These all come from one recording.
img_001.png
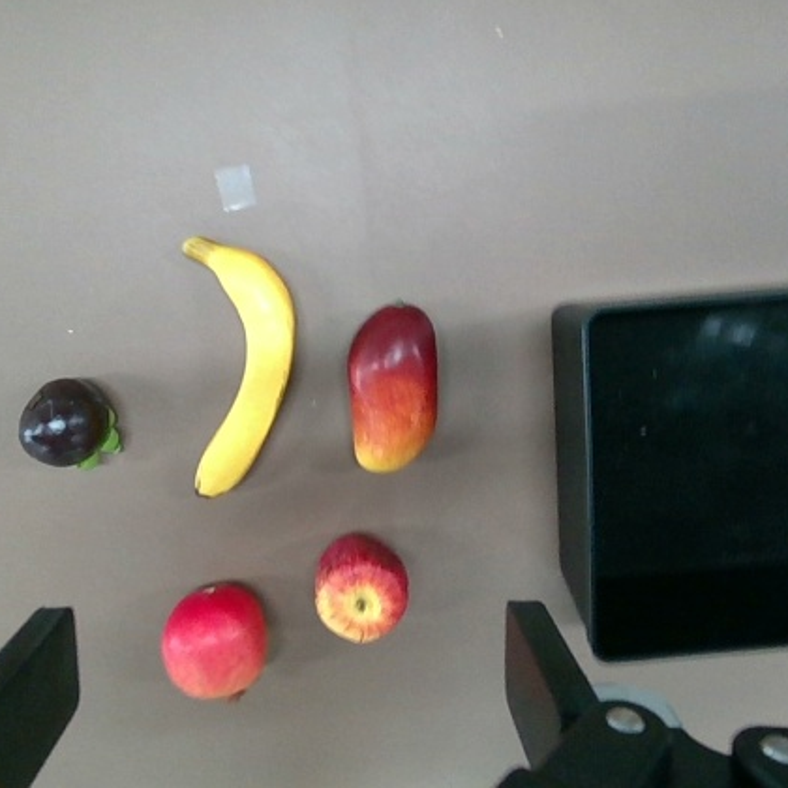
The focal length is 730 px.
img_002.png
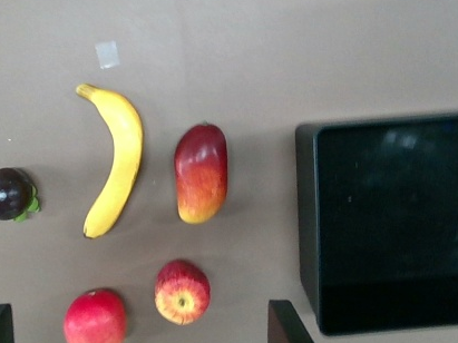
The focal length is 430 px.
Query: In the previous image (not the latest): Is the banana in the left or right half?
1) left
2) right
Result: 1)
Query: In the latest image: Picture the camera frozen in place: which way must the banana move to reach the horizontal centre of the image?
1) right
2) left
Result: 1)
